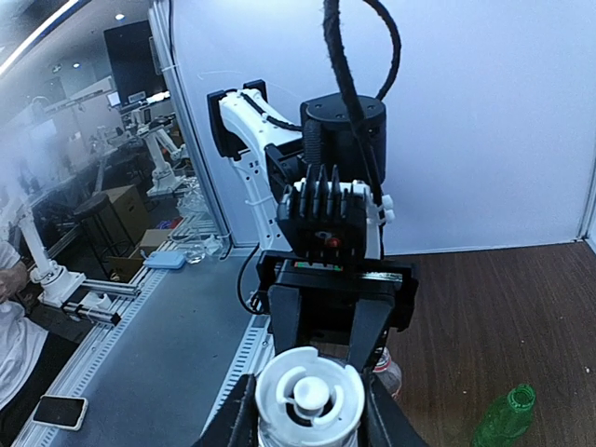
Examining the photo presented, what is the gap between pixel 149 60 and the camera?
2.333 feet

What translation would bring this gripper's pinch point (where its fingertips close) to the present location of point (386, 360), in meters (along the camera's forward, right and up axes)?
(0.255, 0.099, -0.113)

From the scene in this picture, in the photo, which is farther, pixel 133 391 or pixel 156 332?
pixel 156 332

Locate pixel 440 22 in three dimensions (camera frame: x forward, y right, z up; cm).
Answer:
(49.4, 27.0, 38.9)

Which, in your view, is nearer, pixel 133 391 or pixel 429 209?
pixel 133 391

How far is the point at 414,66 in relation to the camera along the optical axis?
55.4 cm

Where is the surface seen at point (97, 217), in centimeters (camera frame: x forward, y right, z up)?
(218.4, -165.2, 3.3)

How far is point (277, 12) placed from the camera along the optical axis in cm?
54.8

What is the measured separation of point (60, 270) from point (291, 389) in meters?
1.068

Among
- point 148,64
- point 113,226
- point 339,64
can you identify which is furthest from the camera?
point 113,226

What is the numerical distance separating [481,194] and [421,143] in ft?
0.645

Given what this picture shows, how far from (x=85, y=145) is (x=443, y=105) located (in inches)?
143.64

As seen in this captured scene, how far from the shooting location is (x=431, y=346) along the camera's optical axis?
49.8cm

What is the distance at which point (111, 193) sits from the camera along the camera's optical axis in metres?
2.650

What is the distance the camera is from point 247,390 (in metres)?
0.080

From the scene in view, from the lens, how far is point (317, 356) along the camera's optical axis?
86mm

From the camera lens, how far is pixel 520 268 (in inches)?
23.14

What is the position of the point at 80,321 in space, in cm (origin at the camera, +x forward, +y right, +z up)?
(74.8, -66.0, -29.8)

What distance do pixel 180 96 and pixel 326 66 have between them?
1.158 feet

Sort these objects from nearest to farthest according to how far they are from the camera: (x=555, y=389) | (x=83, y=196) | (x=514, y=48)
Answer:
1. (x=555, y=389)
2. (x=514, y=48)
3. (x=83, y=196)

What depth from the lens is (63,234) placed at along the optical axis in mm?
2698

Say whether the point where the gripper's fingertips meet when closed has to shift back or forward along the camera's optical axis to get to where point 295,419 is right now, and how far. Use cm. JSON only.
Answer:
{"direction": "back", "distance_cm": 1.9}

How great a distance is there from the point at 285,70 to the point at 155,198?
99.4 cm

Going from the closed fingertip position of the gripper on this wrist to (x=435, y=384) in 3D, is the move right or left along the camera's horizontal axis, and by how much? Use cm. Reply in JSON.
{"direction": "right", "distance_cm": 21.3}

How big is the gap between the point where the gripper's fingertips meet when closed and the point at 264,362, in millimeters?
501

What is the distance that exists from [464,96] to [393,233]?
1.212ft

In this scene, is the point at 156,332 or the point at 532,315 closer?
the point at 532,315
